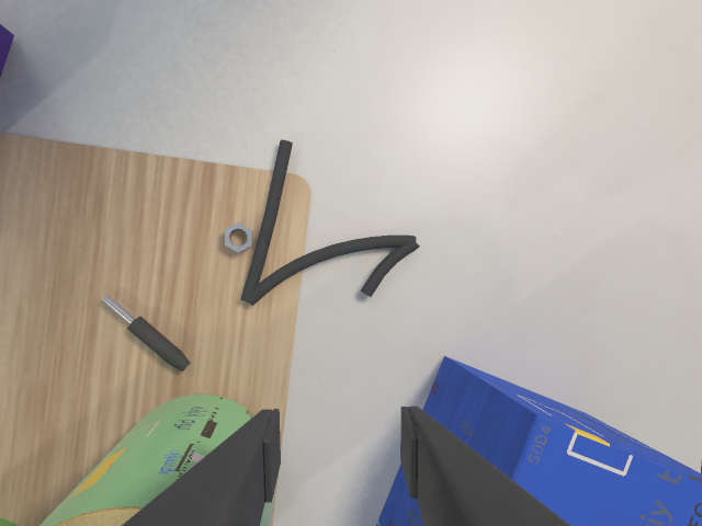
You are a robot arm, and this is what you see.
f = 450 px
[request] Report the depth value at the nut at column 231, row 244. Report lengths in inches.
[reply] 8.5
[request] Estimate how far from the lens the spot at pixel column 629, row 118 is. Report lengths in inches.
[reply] 9.9
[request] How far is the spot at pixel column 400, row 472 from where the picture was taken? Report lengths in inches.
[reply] 9.1
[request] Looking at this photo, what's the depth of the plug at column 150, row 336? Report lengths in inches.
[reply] 8.3
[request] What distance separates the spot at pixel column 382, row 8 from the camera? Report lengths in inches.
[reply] 9.2
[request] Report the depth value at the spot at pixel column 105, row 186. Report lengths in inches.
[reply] 8.5
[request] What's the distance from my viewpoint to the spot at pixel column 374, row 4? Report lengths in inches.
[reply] 9.2
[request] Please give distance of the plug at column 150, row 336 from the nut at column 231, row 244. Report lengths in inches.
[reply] 2.3
